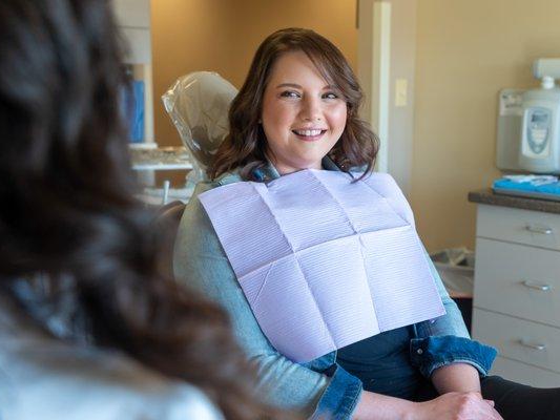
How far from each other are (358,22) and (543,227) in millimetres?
1382

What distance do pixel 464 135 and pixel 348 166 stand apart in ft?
5.11

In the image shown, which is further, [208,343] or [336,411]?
[336,411]

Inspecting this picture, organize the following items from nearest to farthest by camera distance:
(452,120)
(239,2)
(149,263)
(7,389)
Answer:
(7,389) < (149,263) < (452,120) < (239,2)

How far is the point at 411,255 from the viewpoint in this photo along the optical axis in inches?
64.8

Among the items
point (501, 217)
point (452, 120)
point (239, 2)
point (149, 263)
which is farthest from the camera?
point (239, 2)

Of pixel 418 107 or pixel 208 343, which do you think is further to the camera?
pixel 418 107

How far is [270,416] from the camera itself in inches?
26.6

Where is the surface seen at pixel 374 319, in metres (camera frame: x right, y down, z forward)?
(0.20, 0.23, 1.54)

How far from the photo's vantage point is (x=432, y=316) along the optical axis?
1.61 meters

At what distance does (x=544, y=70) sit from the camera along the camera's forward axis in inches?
107

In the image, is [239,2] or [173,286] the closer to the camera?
[173,286]

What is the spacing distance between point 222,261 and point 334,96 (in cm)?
52

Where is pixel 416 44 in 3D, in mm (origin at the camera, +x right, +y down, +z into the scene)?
(632, -766, 3341)

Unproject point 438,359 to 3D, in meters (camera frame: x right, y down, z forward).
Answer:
(0.34, 0.32, 1.54)

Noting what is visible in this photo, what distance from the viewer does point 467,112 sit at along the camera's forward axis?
318 cm

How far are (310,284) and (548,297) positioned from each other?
1.27 metres

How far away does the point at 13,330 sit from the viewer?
0.44 m

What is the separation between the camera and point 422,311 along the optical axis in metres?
1.60

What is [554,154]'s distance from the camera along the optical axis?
2726 mm

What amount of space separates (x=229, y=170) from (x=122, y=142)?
4.01 ft

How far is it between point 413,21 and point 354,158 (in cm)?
173

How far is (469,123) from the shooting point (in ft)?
10.4
